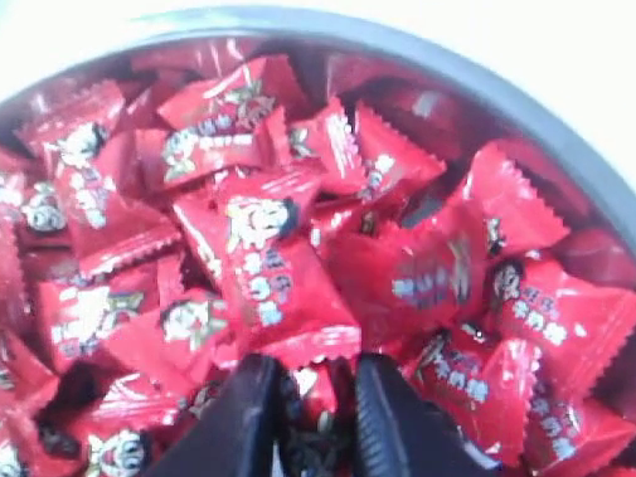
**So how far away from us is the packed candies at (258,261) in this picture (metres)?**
Roughly 0.112 metres from the viewpoint.

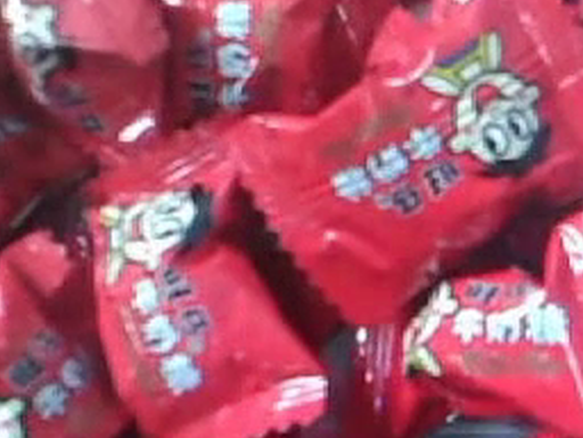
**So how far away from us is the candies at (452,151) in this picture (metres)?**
Roughly 0.124 metres from the viewpoint.

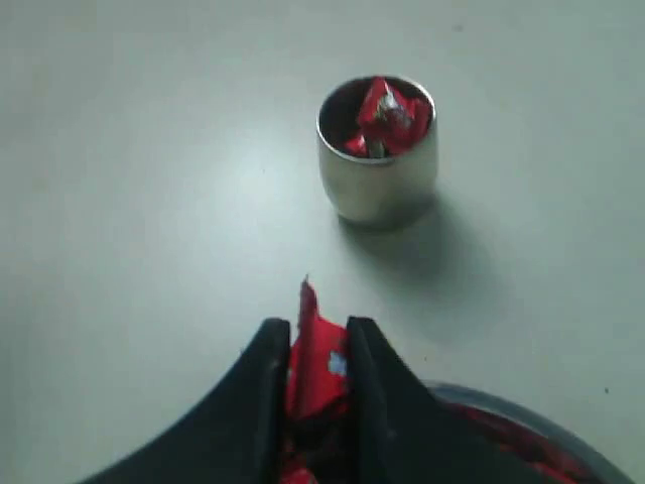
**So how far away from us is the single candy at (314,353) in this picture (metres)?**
Roughly 0.094 metres from the viewpoint.

